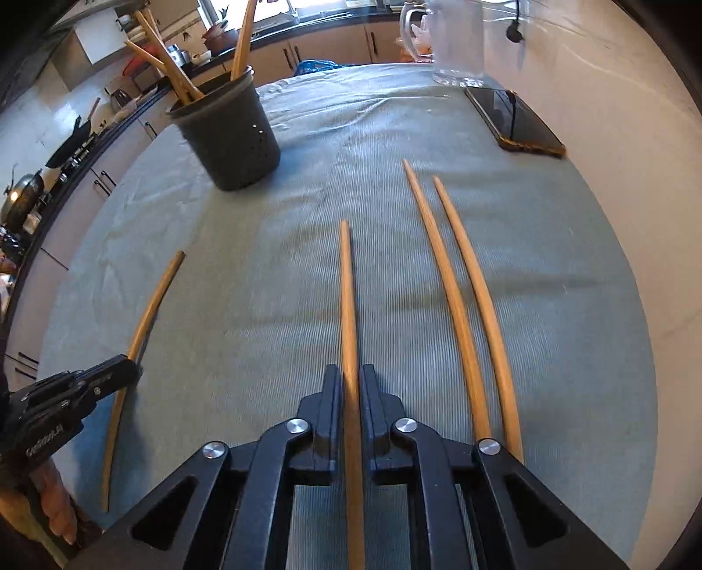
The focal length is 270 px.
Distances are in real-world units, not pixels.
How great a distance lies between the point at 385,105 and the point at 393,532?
0.376 m

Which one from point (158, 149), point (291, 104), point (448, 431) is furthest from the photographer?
point (158, 149)

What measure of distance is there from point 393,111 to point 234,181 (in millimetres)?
188

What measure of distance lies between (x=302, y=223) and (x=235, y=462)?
157mm

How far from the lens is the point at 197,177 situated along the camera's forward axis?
254 millimetres

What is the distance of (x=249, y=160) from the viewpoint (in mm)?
200

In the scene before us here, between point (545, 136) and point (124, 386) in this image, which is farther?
point (545, 136)

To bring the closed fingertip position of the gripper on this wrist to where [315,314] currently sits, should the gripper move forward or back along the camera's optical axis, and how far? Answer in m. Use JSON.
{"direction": "forward", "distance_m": 0.020}

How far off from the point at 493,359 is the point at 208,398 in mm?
159

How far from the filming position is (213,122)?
0.502ft

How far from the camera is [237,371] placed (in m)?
0.143

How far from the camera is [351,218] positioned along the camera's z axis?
17.7cm

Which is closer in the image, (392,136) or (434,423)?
(434,423)

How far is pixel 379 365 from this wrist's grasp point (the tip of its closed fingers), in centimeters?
1.6

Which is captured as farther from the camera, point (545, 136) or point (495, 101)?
point (495, 101)

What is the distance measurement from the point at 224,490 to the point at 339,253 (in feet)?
0.460

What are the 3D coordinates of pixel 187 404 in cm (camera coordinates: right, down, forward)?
(-9.9, 6.3, 13.8)

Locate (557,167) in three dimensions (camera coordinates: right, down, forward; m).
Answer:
(0.200, -0.128, 0.171)

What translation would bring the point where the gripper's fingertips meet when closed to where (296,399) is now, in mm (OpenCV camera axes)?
(-27, 13, 0)

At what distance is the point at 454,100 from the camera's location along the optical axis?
0.795 feet

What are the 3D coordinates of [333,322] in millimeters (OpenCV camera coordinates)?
(-7, 10, 146)

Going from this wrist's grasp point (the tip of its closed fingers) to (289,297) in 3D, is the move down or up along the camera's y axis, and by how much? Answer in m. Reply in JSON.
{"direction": "up", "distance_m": 0.039}

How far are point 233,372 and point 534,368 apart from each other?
0.166 m

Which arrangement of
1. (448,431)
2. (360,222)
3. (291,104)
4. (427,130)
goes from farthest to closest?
(291,104) → (427,130) → (360,222) → (448,431)

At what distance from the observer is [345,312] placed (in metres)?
0.142

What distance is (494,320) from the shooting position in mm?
124

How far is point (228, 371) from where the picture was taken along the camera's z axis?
143 mm
